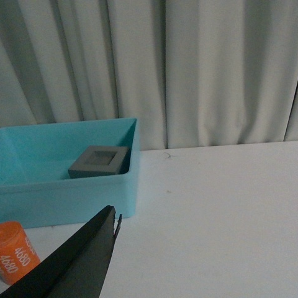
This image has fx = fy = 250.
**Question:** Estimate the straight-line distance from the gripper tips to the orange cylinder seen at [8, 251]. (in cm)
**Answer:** I estimate 33.4 centimeters.

